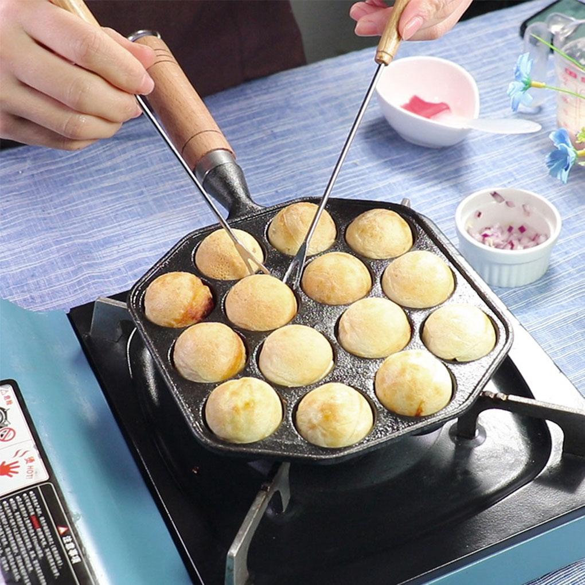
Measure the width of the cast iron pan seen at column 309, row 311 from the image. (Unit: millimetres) about 175 millimetres
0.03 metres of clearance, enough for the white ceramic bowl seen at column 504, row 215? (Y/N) N
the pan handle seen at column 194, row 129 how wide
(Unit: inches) about 1.1 inches
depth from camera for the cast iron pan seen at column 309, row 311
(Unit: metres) about 0.690 metres
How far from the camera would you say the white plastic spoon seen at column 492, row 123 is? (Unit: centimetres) about 89.3 centimetres
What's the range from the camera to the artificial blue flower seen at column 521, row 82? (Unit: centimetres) about 81.4 centimetres
